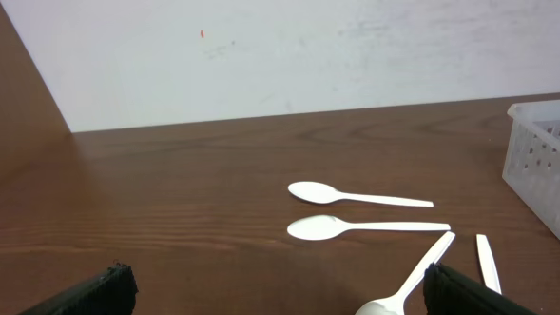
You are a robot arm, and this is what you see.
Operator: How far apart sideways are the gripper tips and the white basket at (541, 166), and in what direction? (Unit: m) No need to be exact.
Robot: Right by 0.26 meters.
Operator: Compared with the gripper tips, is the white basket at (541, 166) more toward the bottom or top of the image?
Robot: Top.
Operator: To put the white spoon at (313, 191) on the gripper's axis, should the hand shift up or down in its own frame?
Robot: Down.
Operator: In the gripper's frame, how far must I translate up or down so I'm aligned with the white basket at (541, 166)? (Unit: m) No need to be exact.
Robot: Down by 0.05 meters.
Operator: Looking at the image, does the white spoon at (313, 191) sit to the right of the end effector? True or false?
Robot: True.
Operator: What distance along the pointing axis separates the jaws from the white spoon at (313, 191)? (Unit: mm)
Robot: 264 millimeters.
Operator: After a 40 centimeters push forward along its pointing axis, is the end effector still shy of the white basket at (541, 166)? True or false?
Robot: False.
